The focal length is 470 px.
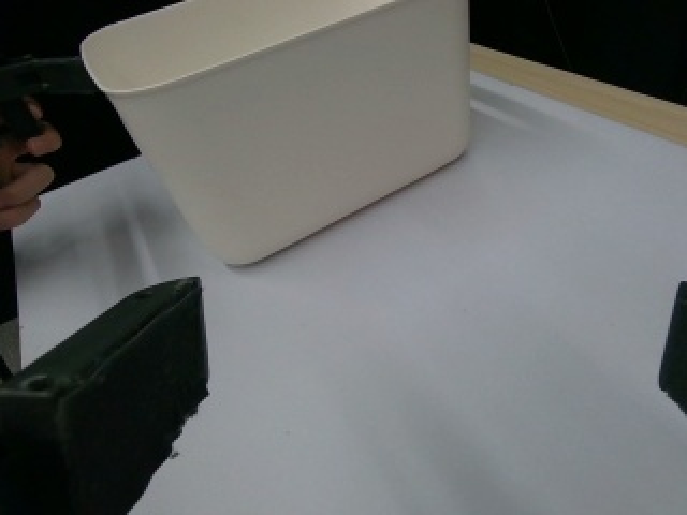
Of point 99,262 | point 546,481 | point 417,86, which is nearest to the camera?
point 546,481

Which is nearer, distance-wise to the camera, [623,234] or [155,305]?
[155,305]

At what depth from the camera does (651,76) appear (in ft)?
3.844

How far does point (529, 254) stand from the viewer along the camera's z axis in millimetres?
304

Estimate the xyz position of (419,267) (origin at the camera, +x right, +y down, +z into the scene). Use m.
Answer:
(0.053, 0.007, 0.321)

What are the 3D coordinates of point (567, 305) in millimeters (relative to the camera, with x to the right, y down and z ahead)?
(134, 29, 267)

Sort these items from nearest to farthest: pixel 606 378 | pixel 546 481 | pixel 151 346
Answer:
pixel 151 346, pixel 546 481, pixel 606 378

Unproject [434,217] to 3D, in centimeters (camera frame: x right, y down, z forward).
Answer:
(7.1, -3.1, 35.6)

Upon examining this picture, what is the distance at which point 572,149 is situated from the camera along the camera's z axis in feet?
1.238

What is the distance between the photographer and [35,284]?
409mm

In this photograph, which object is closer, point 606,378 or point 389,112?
point 606,378

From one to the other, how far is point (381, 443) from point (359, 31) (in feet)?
0.790

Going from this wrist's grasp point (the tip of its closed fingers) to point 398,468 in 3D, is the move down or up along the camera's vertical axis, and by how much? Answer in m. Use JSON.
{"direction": "down", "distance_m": 0.096}

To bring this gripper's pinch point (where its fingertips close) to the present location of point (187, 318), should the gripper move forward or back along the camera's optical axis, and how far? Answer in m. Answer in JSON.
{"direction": "back", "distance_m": 0.031}

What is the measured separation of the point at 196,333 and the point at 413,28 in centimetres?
28.5

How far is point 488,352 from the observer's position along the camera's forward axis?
0.258 meters

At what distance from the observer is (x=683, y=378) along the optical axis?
0.231 feet

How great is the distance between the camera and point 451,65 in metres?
0.336

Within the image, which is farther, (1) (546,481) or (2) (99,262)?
(2) (99,262)

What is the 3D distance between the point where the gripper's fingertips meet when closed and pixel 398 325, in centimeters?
18.2

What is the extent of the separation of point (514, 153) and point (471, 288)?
0.160 metres

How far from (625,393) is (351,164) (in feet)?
0.743

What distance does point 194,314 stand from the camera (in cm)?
8.1

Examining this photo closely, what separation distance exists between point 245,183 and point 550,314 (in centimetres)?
20.8

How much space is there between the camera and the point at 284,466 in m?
0.242

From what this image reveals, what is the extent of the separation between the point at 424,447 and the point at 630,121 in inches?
15.06

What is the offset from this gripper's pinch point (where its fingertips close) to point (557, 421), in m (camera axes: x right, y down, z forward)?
(0.085, 0.074, 0.108)
